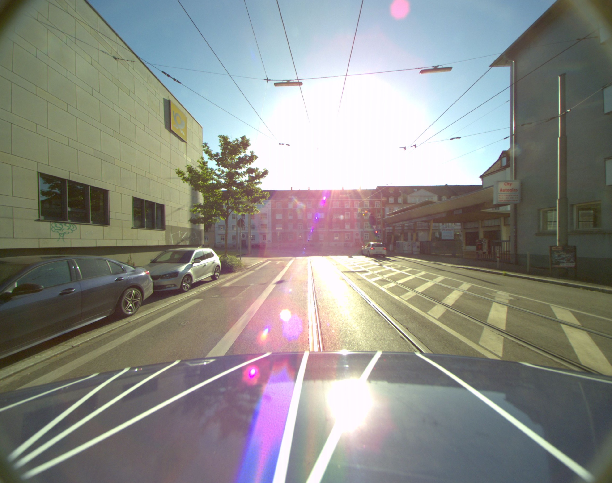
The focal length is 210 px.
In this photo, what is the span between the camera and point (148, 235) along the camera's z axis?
12357 mm

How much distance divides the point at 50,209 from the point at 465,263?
21673 mm

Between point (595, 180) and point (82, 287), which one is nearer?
point (82, 287)

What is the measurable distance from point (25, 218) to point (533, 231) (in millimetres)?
21850

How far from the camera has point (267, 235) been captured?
6826 cm

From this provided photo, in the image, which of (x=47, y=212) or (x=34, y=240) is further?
(x=47, y=212)

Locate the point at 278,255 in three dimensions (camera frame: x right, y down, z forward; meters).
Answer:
(-3.38, 1.42, 25.79)

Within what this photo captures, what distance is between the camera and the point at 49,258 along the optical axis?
7.78 meters

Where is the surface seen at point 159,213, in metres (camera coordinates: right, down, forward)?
(-9.47, -1.93, 13.73)

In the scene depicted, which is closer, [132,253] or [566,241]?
[566,241]

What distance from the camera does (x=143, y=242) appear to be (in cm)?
1203

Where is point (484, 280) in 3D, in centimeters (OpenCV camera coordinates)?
(745, 155, 905)

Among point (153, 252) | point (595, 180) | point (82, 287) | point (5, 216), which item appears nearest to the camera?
point (82, 287)

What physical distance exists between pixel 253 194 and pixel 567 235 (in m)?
15.7

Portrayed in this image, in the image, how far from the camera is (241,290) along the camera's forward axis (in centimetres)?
789

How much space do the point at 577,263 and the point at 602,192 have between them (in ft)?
10.2

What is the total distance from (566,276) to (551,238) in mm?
3393

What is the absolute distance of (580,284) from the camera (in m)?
7.63

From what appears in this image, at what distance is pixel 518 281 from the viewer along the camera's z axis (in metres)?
8.92

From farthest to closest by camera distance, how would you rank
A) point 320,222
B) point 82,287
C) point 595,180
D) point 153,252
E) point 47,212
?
1. point 320,222
2. point 153,252
3. point 595,180
4. point 47,212
5. point 82,287

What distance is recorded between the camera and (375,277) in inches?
387

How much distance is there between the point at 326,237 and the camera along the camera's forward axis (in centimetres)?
6846

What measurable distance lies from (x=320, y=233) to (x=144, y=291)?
63742mm
